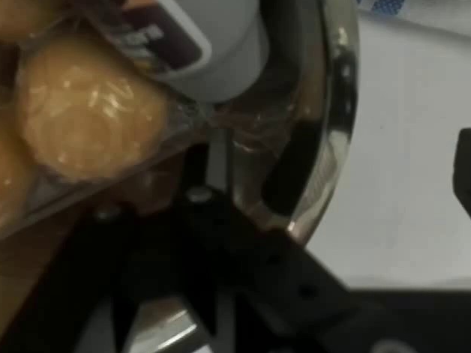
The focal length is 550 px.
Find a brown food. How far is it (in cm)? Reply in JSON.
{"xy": [94, 109], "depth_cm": 12.7}
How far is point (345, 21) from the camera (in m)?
0.13
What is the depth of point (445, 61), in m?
0.21
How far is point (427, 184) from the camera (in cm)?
22.9
